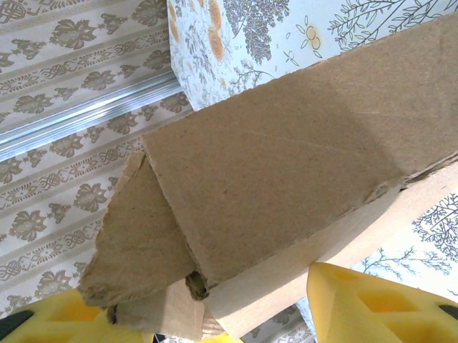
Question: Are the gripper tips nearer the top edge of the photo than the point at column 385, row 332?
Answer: Yes.

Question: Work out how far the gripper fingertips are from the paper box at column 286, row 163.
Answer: That's about 4.7 centimetres.

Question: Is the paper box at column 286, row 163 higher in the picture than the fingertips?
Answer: Yes.

